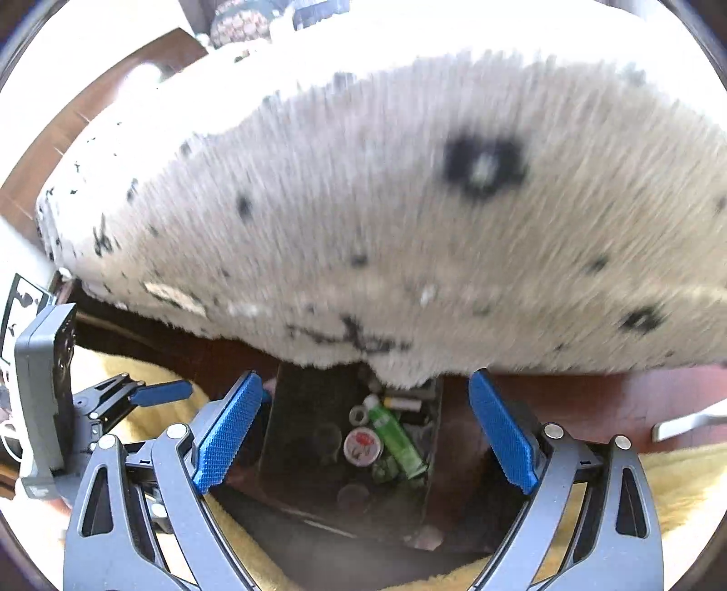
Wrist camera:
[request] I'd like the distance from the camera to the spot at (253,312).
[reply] 20.3 cm
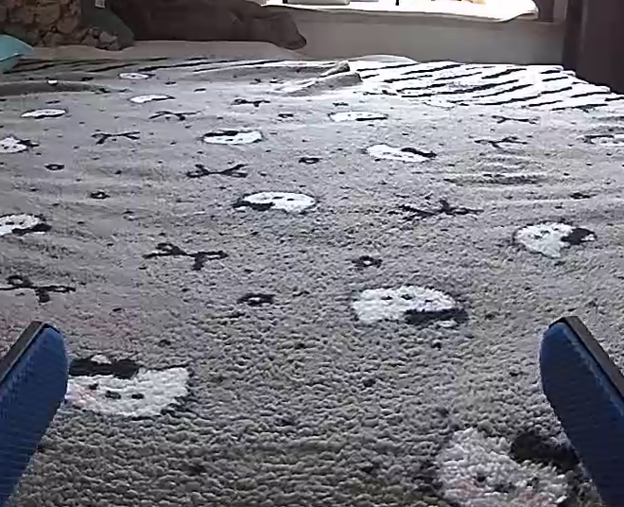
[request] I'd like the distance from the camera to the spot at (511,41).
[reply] 182.6 cm
